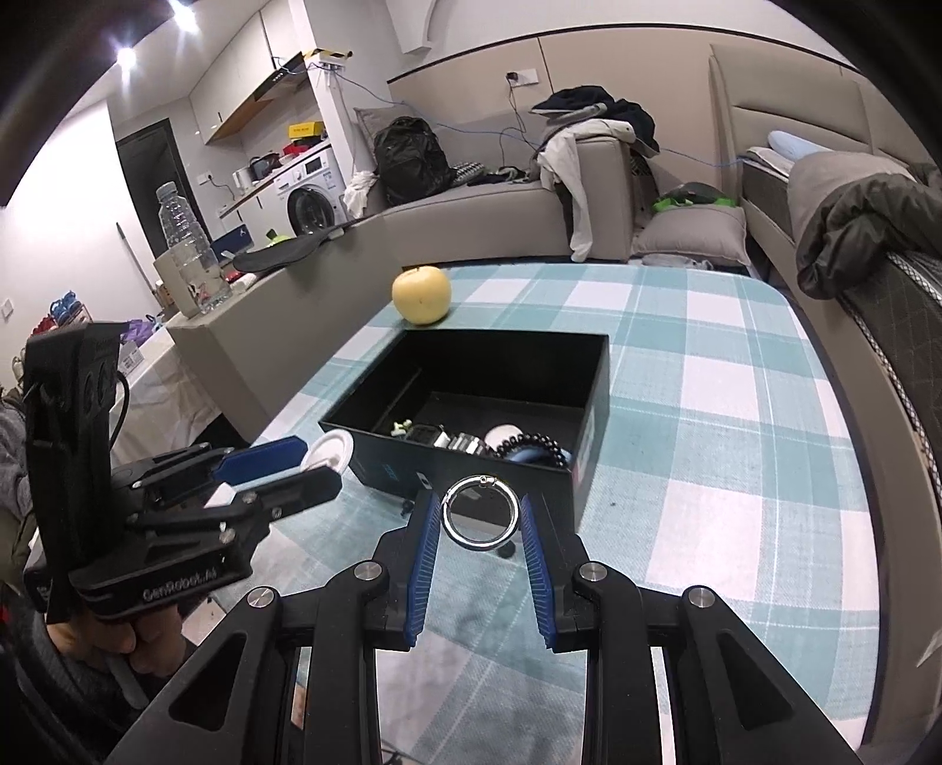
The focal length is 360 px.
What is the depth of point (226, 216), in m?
2.237
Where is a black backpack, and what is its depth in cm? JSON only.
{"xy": [413, 168], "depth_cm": 137.4}
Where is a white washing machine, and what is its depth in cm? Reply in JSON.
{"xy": [312, 187], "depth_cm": 171.1}
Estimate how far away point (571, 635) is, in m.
0.063
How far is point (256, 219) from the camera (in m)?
2.106
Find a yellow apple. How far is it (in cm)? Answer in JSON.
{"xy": [420, 290], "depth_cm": 41.2}
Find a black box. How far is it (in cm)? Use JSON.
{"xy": [463, 381], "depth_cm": 31.5}
